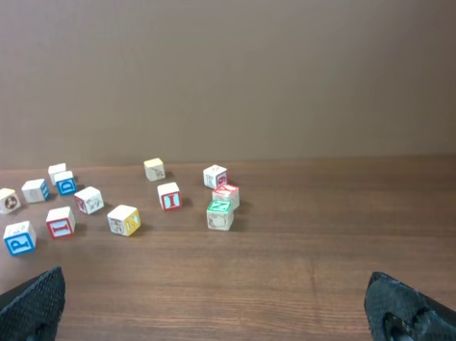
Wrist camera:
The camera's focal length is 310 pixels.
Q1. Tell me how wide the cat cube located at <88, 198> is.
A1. About 0.038m across.

